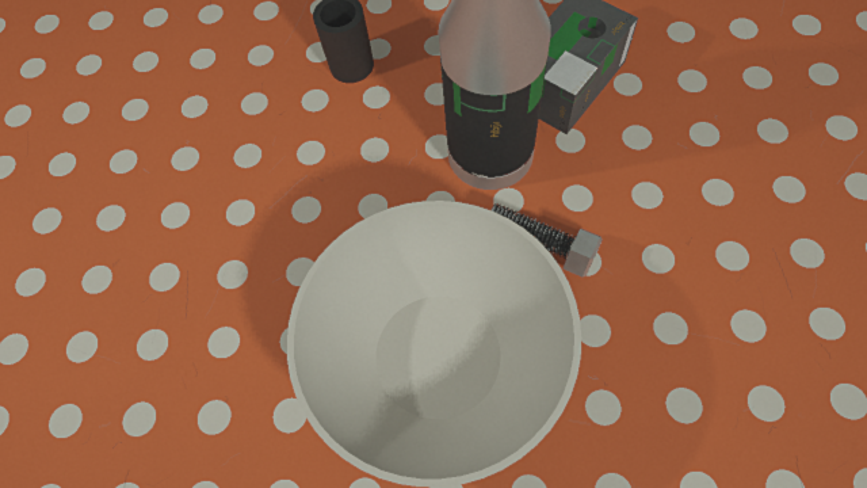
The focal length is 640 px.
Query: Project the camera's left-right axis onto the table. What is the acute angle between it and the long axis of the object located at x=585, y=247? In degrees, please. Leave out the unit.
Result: 28
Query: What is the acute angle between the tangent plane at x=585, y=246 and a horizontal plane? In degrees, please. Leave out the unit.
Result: 0
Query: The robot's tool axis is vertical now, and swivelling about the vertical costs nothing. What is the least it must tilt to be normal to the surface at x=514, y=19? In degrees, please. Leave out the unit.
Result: 65
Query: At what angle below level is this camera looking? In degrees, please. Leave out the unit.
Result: 65
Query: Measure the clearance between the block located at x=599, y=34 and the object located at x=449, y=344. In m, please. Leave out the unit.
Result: 0.10
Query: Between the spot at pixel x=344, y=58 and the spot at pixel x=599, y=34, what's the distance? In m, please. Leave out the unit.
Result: 0.17
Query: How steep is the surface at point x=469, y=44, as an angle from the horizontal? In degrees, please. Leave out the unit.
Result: 65
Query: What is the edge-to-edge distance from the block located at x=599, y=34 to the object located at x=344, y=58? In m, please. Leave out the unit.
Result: 0.10
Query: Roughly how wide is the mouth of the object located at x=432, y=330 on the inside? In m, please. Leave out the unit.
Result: 0.14
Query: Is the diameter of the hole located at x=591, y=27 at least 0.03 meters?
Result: nope
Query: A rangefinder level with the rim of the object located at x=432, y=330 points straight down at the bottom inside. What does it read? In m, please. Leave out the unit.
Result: 0.05
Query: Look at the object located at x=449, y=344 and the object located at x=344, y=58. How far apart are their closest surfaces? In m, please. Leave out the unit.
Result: 0.13
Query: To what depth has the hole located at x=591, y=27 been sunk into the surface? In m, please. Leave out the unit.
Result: 0.01
